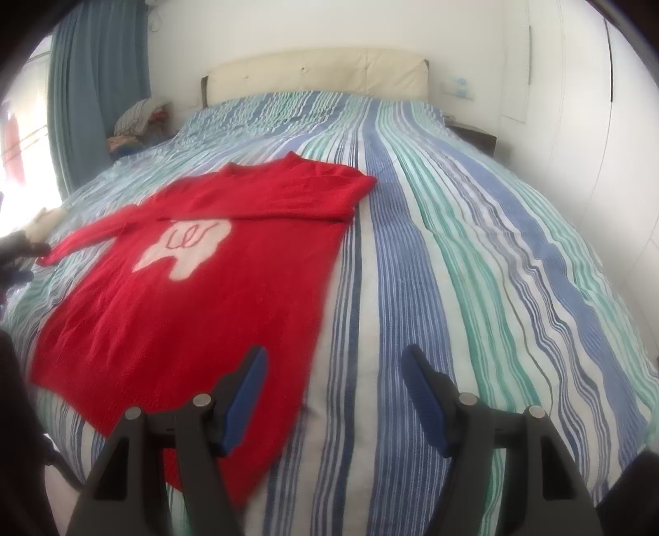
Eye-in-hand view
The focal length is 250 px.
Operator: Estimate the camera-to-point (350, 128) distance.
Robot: 0.82m
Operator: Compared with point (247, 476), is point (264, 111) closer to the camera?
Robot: no
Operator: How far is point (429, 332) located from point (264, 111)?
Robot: 1.60m
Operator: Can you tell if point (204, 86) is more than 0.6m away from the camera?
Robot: yes
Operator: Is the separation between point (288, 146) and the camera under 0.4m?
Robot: no
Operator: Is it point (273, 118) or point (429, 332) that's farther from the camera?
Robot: point (273, 118)
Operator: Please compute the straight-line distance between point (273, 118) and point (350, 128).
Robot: 0.65m
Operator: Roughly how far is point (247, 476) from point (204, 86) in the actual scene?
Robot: 2.36m
